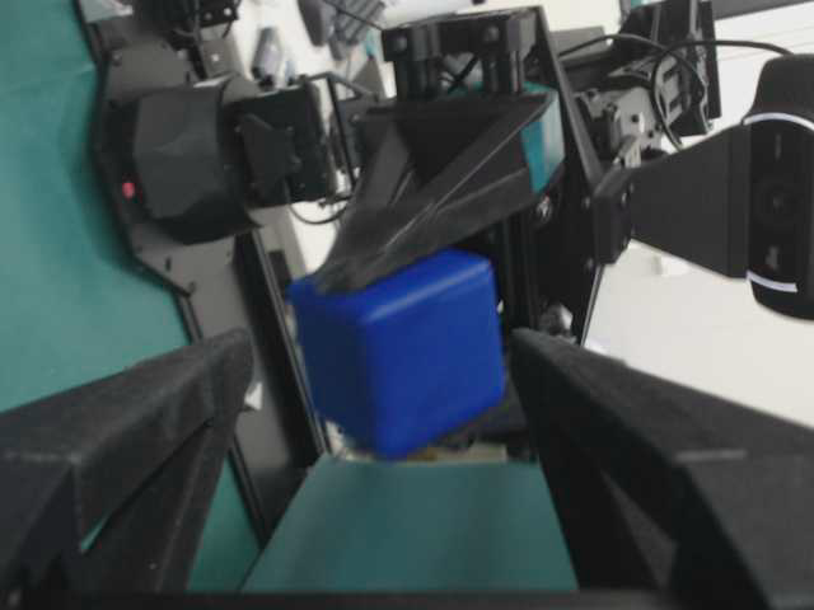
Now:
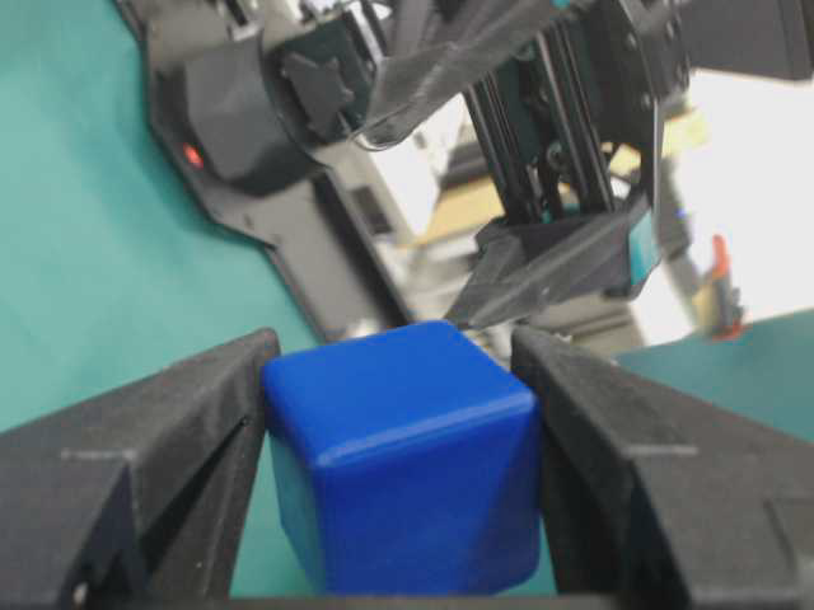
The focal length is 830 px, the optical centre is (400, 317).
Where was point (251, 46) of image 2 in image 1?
[210, 96]
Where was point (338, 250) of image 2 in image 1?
[247, 310]
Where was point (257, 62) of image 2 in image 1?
[214, 114]
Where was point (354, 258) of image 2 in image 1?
[260, 320]
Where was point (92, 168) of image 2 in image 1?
[24, 179]
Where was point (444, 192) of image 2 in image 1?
hidden
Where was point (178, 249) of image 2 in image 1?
[93, 278]
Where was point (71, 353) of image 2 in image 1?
out of view
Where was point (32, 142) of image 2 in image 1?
out of view
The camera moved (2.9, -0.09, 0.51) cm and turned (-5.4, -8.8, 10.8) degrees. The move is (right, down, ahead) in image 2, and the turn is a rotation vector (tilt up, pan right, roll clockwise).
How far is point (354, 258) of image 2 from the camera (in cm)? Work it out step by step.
Match in image 1: (260, 320)
Lens distortion: small
With the camera's turn undone = (260, 320) rotated by (5.4, 8.8, -10.8) degrees = (384, 256)
Shift in x = 384 − 354 = 30 px
Pixels from centre = 384 − 400 = -16 px
Depth = (focal length × move right − pixels from centre × move ahead) / shift = (830 × 2.9 − (-16) × 0.51) / 30 = (2407 − (-8.16)) / 30 = 2415.16 / 30 = 80.5 cm
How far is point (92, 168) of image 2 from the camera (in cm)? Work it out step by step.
Match in image 1: (24, 179)
Lens distortion: small
With the camera's turn undone = (24, 179) rotated by (5.4, 8.8, -10.8) degrees = (138, 167)
Shift in x = 138 − 92 = 46 px
Pixels from centre = 138 − 400 = -262 px
Depth = (focal length × move right − pixels from centre × move ahead) / shift = (830 × 2.9 − (-262) × 0.51) / 46 = (2407 − (-133.62)) / 46 = 2540.62 / 46 = 55.2 cm
